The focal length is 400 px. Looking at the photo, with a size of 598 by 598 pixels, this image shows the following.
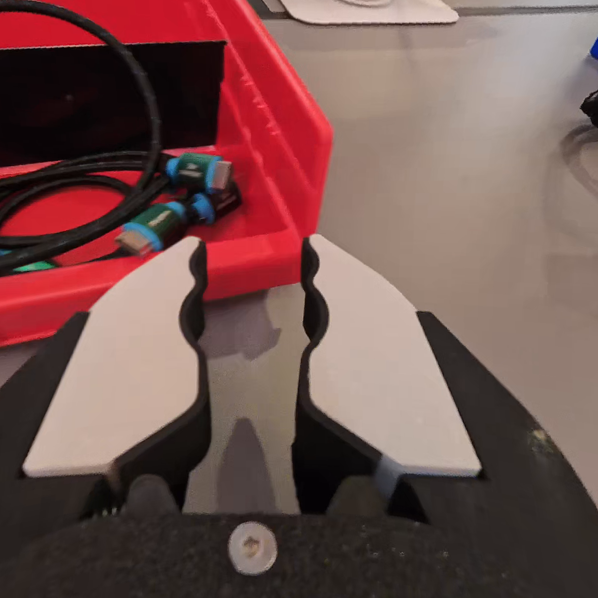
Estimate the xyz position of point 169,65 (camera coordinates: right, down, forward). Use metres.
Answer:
(-0.081, -0.148, 0.233)

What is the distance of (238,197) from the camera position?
8.92 inches

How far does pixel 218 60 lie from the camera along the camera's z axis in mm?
239

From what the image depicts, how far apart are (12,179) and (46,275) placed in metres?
0.120

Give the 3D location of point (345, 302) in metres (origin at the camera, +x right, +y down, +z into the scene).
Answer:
(0.011, 0.000, 0.098)

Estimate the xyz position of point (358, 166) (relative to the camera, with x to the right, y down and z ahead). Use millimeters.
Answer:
(45, -105, 308)

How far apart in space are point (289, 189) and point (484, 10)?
559 millimetres

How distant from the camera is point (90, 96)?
233 mm

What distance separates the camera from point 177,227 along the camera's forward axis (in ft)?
0.593

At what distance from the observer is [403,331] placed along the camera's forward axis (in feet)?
0.297

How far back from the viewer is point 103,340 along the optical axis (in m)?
0.082

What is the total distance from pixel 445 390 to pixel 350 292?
0.107ft

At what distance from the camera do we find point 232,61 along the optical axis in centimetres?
22.8

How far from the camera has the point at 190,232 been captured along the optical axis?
0.775 feet

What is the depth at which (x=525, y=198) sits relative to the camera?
1.031 ft
